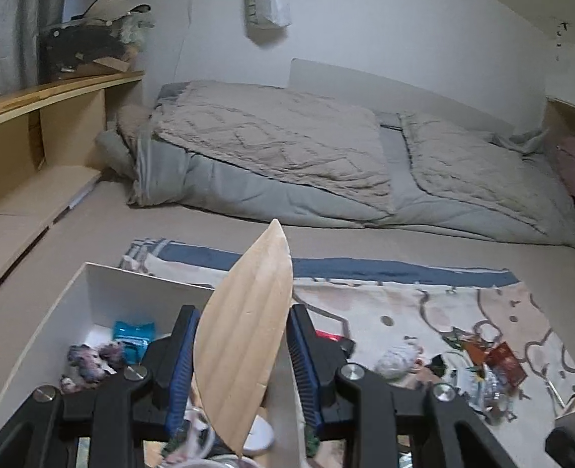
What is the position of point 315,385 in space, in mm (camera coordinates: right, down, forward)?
(8, 40, 76)

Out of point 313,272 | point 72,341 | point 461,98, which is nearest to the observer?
point 72,341

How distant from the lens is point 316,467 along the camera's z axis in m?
0.283

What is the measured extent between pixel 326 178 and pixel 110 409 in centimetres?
80.1

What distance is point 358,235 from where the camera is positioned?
813mm

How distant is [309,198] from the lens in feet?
2.629

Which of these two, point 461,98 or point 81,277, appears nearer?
point 81,277

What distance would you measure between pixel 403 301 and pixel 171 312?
0.412m

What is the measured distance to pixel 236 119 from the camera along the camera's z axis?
30.71 inches

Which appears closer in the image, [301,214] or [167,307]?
[167,307]

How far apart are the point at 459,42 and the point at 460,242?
0.866 metres

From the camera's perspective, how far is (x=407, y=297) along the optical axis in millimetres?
556

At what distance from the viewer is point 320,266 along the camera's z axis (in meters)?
0.595

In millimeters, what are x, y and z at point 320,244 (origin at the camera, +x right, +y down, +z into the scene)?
(80, 24, 741)

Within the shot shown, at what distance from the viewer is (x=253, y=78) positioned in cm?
103.4

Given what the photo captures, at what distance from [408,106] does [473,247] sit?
0.616 meters

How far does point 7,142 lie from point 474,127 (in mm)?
1747

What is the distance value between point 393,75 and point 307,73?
1.149ft

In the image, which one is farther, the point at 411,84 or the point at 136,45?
the point at 411,84

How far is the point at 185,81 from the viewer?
39.71 inches

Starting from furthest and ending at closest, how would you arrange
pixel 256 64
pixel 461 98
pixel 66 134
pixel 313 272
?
pixel 461 98 > pixel 256 64 > pixel 66 134 > pixel 313 272

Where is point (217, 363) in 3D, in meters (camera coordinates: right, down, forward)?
(-0.024, 0.046, 0.100)

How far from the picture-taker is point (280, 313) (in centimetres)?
11.6
